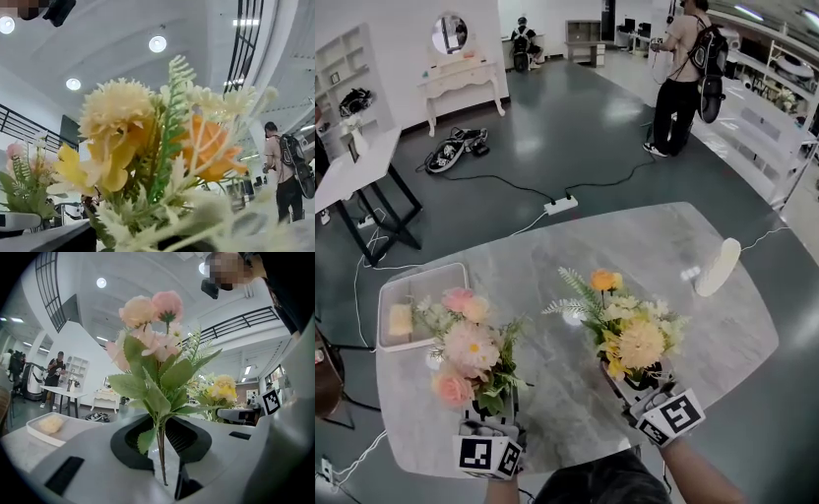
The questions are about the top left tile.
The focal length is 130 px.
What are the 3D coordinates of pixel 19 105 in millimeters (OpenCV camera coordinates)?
(-4195, -987, 2602)

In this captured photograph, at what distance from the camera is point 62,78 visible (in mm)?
4049

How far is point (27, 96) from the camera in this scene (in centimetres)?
308.0

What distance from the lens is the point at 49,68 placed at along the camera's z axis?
11.551ft

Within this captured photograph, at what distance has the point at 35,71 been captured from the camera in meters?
3.30

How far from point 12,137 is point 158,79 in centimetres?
576.3

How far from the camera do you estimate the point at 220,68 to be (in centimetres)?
506.5

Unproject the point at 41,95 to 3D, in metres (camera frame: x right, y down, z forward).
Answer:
(-4.284, -1.487, 3.690)

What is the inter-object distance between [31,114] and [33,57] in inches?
80.72

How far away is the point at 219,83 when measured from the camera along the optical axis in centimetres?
571.0

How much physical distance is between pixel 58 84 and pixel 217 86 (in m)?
6.76

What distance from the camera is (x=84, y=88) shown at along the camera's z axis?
482.0cm

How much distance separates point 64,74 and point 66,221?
4988 mm

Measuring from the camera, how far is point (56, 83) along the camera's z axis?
4.05m

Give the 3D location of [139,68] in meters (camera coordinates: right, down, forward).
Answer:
(-0.649, -2.320, 5.113)

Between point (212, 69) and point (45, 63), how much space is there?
6095 millimetres

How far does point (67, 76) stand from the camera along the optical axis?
4102 mm

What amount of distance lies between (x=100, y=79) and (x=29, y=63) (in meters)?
2.72
